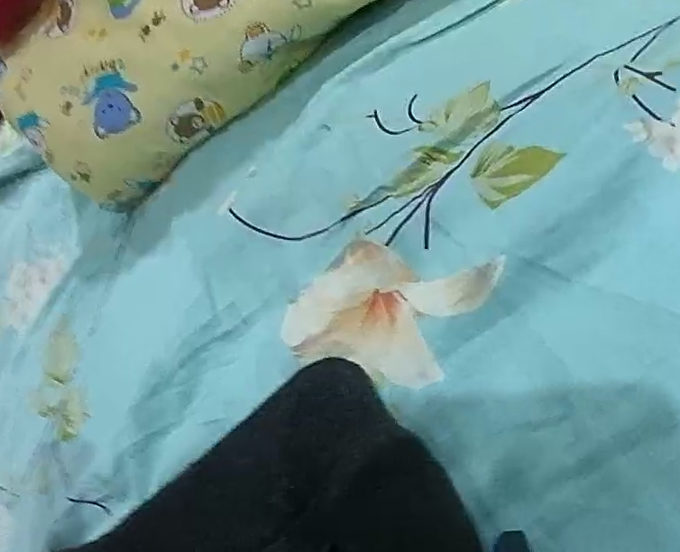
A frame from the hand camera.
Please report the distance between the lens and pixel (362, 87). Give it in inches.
about 9.0 in
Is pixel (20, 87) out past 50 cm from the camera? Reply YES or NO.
NO
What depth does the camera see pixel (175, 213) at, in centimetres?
about 28.1 cm
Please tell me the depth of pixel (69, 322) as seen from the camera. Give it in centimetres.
about 30.6 cm
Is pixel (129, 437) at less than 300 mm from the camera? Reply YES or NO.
YES
